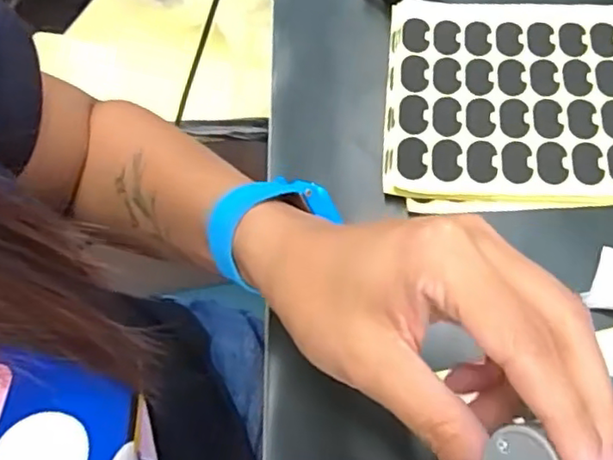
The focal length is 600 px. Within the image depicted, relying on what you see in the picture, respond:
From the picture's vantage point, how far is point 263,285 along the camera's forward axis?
0.24m

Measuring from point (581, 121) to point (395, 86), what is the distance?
0.13 m

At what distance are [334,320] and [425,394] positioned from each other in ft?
0.12

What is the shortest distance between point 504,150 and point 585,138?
0.05 m

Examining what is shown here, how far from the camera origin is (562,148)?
35.5cm

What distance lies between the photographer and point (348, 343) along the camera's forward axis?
0.652 feet

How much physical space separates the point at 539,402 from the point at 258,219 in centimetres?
13.3

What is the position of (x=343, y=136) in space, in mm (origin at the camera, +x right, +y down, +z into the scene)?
(28, -66, 413)

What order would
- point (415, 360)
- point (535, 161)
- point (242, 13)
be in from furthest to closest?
point (242, 13)
point (535, 161)
point (415, 360)

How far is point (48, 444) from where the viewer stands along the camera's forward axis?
0.777ft

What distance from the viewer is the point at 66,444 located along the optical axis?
0.24 metres

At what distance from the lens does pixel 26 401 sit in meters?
0.23

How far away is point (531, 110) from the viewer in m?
0.37

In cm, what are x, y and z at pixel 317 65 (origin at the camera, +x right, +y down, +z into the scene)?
(1.0, -12.0, 42.6)

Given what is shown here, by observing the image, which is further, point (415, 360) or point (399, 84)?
point (399, 84)

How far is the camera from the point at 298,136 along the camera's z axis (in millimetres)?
420

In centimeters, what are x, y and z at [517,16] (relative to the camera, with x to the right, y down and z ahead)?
(15.2, -15.3, 39.5)

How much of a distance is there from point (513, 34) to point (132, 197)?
0.27 meters

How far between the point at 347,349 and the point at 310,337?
0.01 metres

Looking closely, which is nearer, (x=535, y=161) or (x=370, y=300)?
(x=370, y=300)

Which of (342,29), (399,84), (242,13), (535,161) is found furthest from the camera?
(242,13)

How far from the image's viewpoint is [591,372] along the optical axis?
0.17 metres
